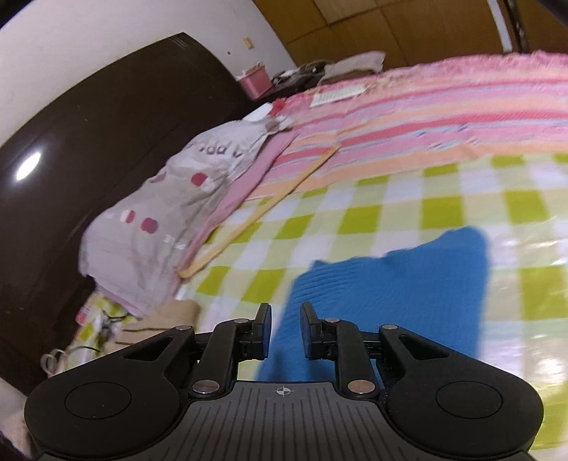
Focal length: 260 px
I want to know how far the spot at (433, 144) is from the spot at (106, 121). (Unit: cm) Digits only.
95.9
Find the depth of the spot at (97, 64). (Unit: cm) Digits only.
68.6
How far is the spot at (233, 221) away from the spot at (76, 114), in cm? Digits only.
71.4
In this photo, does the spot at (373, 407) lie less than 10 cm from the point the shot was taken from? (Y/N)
Y
